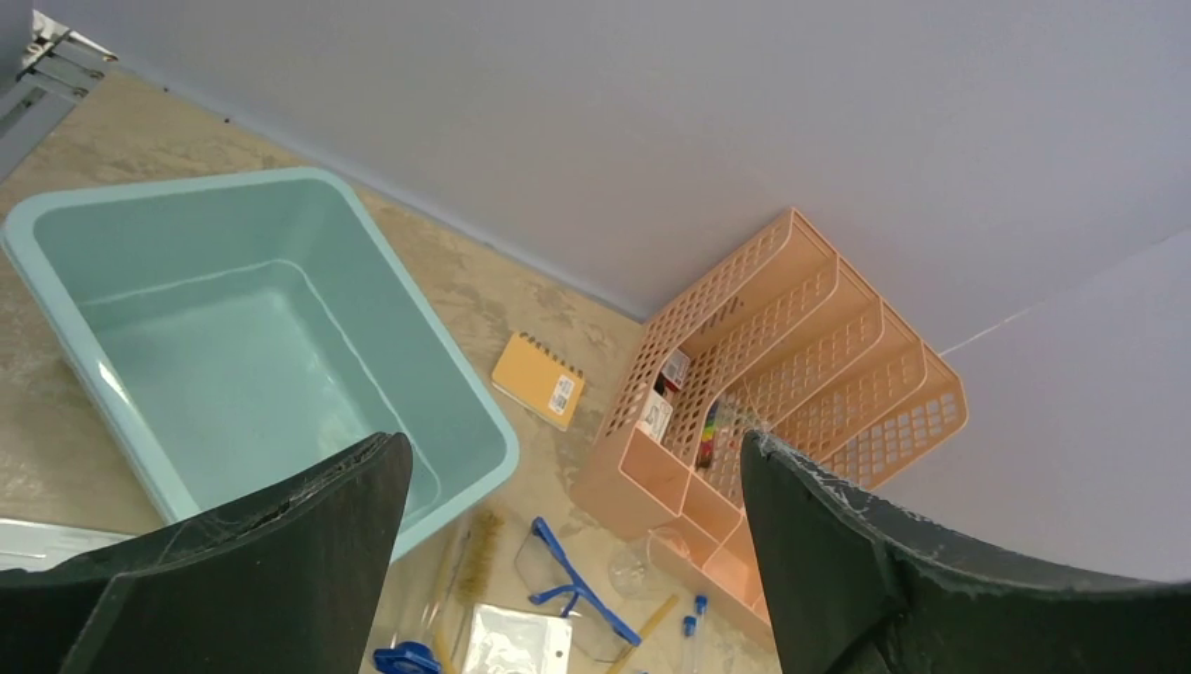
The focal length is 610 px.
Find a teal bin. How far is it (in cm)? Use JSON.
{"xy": [259, 344], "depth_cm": 52.0}
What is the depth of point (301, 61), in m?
0.586
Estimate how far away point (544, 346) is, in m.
0.736
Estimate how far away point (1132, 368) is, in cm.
75.5
